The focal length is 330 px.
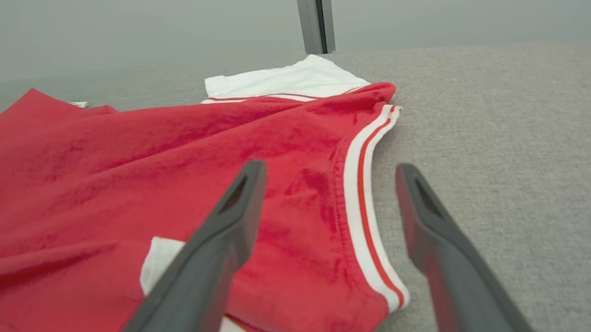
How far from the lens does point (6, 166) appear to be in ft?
0.805

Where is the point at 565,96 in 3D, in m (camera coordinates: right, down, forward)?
(0.216, -0.056, 0.235)

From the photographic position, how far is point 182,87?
0.356 meters

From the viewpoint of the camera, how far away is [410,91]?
275 mm

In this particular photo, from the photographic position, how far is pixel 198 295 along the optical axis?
6.7 cm

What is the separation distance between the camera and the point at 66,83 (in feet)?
1.467

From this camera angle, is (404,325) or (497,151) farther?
(497,151)

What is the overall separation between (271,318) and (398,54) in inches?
12.21

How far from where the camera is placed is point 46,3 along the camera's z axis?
73.7cm

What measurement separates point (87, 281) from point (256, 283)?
87 mm

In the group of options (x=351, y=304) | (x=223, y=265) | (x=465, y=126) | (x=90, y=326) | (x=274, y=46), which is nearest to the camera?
(x=223, y=265)

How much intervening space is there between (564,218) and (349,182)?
4.61 inches

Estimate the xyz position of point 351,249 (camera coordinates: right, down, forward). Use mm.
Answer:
(28, 41, 160)

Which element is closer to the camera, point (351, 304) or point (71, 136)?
point (351, 304)

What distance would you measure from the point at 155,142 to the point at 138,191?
4.0 centimetres

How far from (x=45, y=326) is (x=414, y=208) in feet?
0.593

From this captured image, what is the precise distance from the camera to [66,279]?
0.583 ft

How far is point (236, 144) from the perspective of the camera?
9.05 inches

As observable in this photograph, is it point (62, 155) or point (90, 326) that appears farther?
point (62, 155)

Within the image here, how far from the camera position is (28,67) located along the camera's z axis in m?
0.867

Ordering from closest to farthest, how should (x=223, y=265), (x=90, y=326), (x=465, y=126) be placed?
(x=223, y=265) → (x=90, y=326) → (x=465, y=126)

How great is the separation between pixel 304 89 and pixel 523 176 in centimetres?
19.1

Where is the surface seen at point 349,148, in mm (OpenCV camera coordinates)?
(33, -11, 196)
